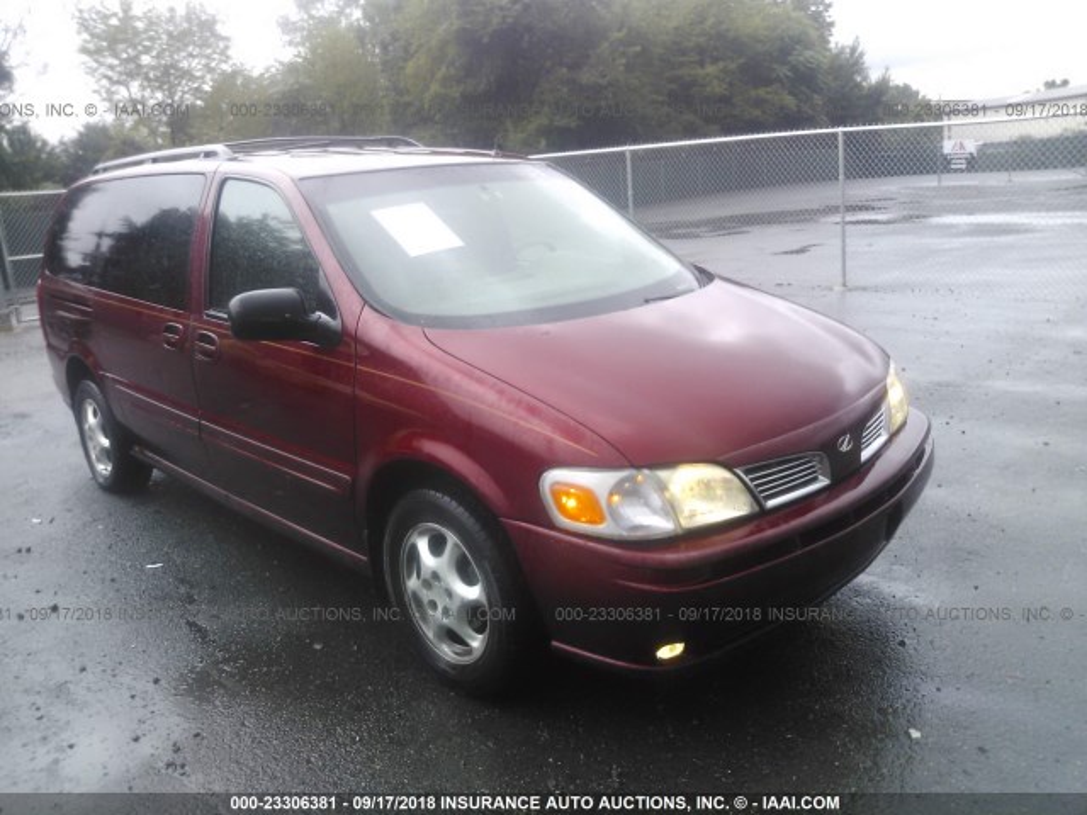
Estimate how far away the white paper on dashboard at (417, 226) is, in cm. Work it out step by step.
Opposite edges: (370, 211), (463, 246)
Real size ≈ 38.8 cm
Apparent size = √((463 − 370)² + (246 − 211)²) = 99 px
Focal length ≈ 980 px
Depth = focal length × real size / apparent size = 980 × 38.8 / 99 = 384.1 cm
